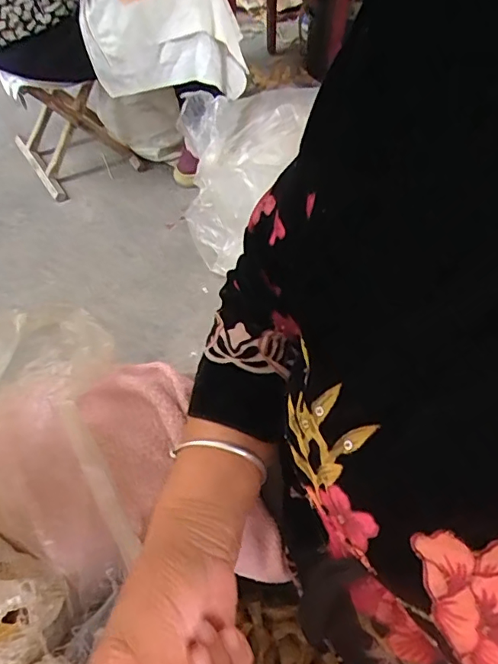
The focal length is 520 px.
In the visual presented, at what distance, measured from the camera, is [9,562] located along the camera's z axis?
1.327 ft

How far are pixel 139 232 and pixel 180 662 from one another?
3.667ft

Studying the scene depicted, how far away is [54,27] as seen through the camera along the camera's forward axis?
102.6 centimetres

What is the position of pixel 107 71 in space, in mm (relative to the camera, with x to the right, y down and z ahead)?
(-296, -548, 1095)

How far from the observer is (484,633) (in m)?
0.205

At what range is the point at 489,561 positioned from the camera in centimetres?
20.0

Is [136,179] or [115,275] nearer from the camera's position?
[115,275]

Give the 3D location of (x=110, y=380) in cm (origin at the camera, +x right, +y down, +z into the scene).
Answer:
(-11.5, 4.0, 43.1)

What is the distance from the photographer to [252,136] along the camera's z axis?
111.6 cm

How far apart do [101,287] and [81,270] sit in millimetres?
82

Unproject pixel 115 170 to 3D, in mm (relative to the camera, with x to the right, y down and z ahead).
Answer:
(-358, -434, 1396)

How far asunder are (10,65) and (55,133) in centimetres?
26.7

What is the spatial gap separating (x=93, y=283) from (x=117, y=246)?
12.6cm

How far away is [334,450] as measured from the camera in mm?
251

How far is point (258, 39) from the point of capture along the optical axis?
176.6 cm

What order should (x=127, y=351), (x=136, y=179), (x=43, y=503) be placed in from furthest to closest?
(x=136, y=179), (x=127, y=351), (x=43, y=503)

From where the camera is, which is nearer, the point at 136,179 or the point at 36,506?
the point at 36,506

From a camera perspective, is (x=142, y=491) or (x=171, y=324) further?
(x=171, y=324)

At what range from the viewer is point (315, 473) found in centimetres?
26.5

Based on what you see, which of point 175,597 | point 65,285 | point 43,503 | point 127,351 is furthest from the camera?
point 65,285

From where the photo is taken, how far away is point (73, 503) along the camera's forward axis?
409 millimetres

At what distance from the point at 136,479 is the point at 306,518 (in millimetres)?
146

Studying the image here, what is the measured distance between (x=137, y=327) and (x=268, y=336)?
0.744m
